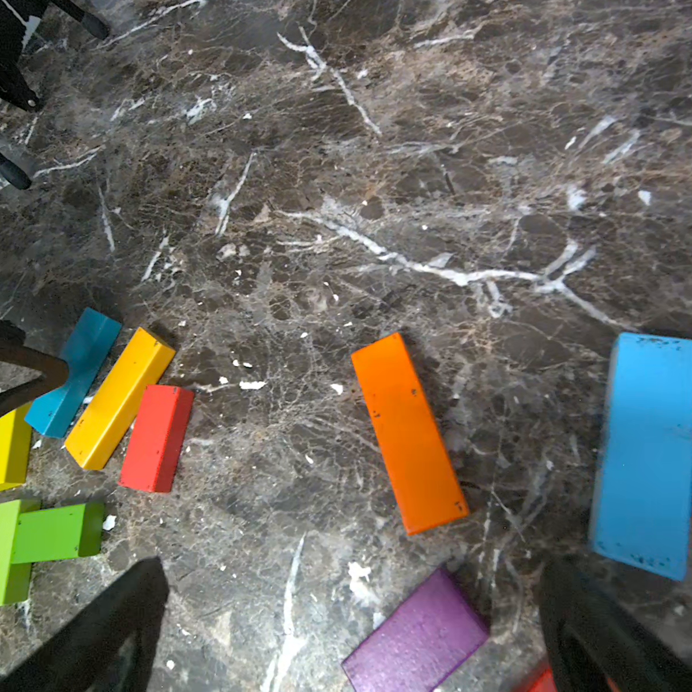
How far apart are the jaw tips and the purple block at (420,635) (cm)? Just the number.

9.2

